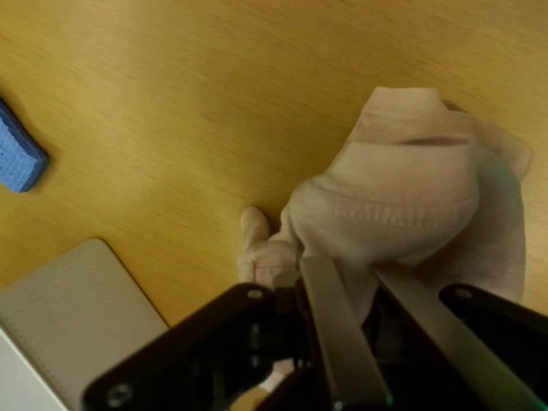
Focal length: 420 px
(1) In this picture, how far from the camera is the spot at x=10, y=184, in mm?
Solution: 463
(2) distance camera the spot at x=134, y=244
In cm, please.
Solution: 46.5
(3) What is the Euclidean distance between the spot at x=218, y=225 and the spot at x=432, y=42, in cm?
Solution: 24.7
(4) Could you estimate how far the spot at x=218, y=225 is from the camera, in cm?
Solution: 42.3
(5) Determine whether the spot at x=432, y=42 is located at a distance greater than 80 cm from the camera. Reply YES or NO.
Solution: NO
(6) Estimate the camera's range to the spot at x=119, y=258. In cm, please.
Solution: 48.1
